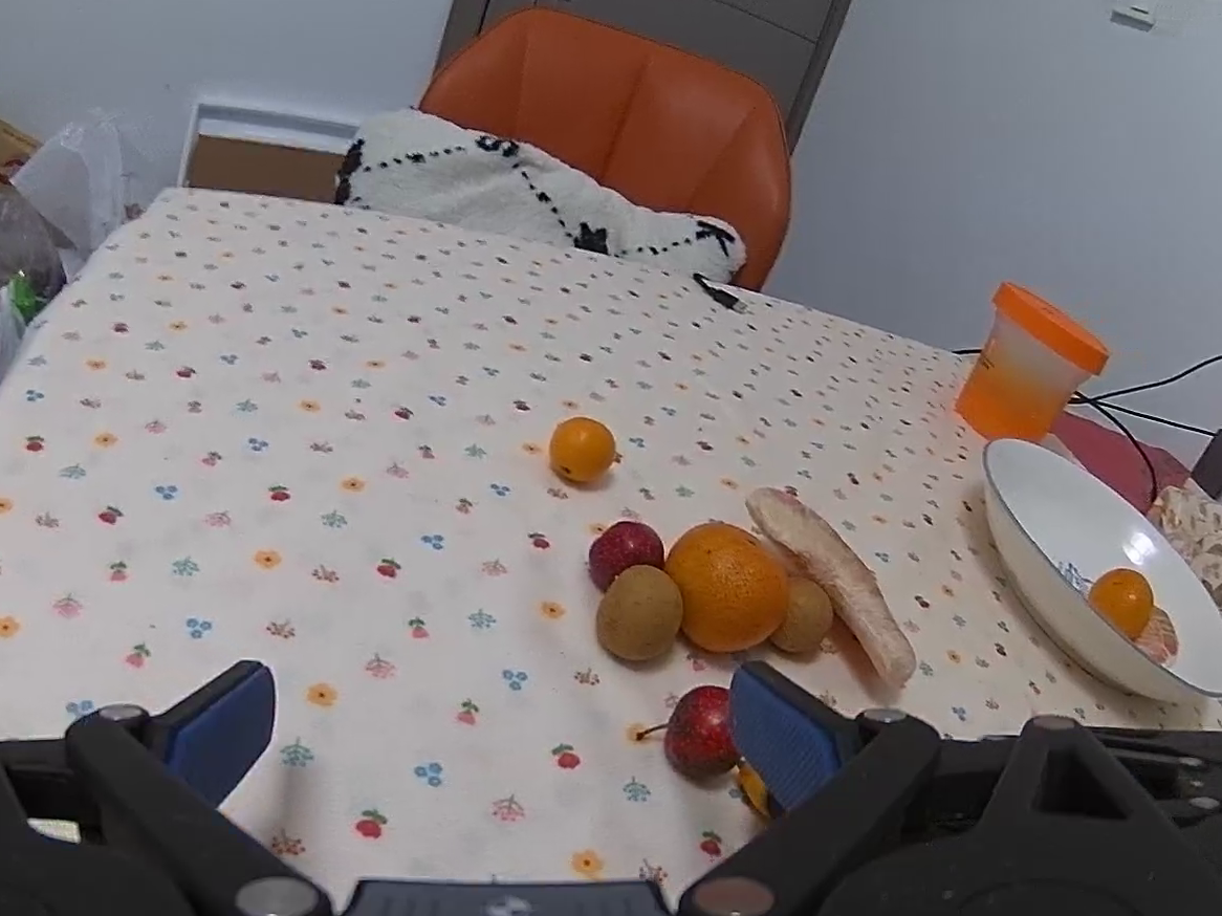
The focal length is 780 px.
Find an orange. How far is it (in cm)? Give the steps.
Location: (732, 583)
Edge pixels: (710, 522), (747, 646)
Size in the image = √((747 − 710)² + (646 − 522)²) = 129 px
Real size ≈ 4.2 cm
Distance from the camera = focal length × real size ÷ size in the image = 780 × 4.2 ÷ 129 = 25.4 cm
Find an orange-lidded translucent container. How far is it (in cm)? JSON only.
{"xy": [1040, 355], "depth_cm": 45.8}
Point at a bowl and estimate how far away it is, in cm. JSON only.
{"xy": [1064, 526], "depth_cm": 39.8}
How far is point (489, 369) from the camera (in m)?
0.361
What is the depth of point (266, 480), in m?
0.258
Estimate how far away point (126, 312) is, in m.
0.316
